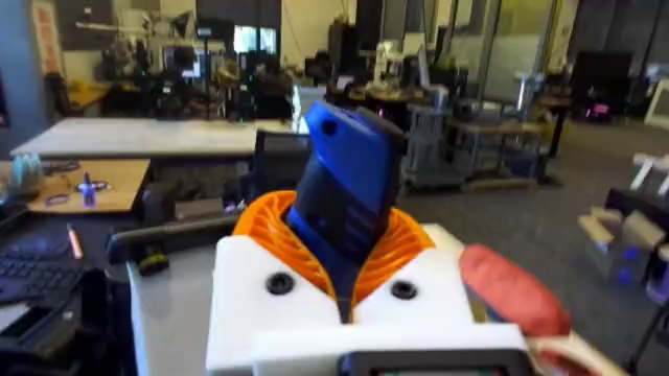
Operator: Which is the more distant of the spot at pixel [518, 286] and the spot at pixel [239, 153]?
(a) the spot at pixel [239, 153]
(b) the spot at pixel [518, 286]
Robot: a
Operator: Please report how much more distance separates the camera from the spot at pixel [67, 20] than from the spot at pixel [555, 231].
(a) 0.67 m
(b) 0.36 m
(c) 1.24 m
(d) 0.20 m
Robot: c
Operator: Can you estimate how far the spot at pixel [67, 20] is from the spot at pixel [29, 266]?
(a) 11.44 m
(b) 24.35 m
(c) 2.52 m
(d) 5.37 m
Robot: d
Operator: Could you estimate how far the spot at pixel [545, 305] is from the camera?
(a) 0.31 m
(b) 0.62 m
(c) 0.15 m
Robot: b
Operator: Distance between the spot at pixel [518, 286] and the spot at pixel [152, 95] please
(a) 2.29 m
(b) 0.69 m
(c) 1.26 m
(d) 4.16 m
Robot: d
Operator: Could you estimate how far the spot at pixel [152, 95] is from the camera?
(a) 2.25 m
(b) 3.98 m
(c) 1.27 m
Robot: b
